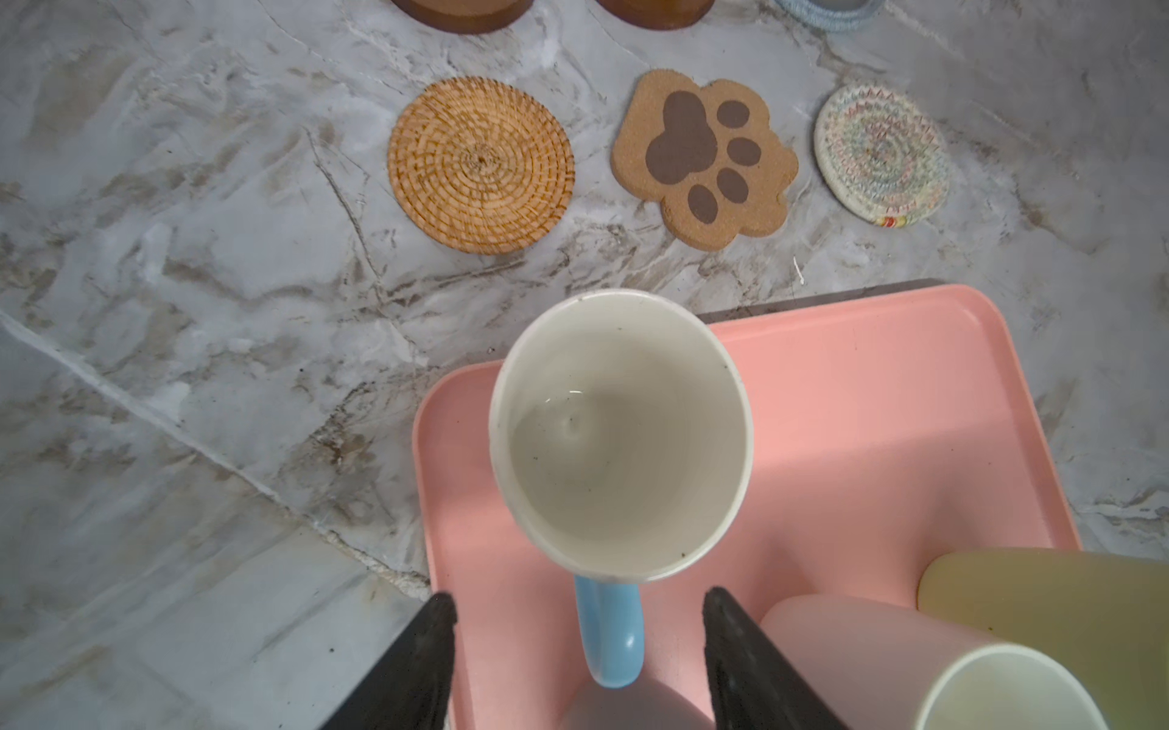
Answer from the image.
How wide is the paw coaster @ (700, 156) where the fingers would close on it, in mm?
118 millimeters
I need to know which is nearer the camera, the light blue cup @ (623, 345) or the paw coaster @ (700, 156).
the light blue cup
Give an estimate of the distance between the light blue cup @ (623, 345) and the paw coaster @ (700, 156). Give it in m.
0.172 meters
